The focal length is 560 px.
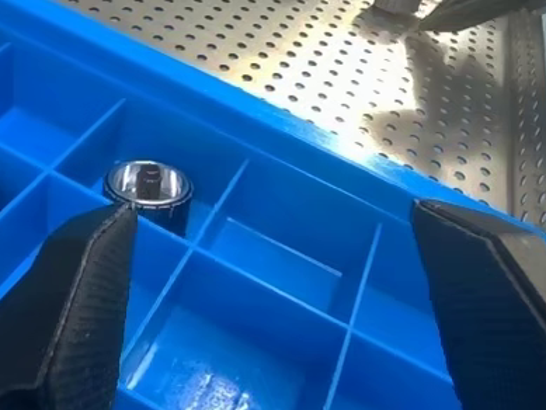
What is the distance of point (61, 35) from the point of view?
204 mm

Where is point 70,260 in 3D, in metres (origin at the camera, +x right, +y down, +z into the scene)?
(-0.028, 0.008, 0.074)

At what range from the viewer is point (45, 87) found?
221 mm

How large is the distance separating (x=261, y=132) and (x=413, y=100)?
0.19 metres

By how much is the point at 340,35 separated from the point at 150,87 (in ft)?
0.72

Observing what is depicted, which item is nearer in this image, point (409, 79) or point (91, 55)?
point (91, 55)

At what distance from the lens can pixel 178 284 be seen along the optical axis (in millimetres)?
181

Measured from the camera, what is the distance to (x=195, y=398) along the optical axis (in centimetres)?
18.1

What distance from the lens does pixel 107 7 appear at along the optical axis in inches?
12.97

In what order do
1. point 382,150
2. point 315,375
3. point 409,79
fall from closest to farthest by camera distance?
1. point 315,375
2. point 382,150
3. point 409,79

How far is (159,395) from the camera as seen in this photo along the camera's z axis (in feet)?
0.58

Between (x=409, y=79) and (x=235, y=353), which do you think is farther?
(x=409, y=79)

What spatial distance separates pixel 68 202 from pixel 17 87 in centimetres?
7.6

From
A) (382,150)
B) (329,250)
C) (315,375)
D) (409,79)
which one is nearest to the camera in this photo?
(315,375)

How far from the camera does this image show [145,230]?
18.0cm

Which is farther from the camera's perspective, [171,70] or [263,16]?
[263,16]

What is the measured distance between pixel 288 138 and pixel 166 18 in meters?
0.18

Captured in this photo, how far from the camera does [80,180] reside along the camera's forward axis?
0.21 meters

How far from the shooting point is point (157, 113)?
0.693ft

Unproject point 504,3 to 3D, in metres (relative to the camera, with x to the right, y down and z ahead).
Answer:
(0.163, -0.143, 0.397)

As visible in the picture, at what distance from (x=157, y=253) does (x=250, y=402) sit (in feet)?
0.19

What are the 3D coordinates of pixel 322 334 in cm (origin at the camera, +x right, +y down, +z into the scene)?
(1.5, 4.1, 18.1)

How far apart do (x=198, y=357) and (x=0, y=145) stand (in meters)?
0.10
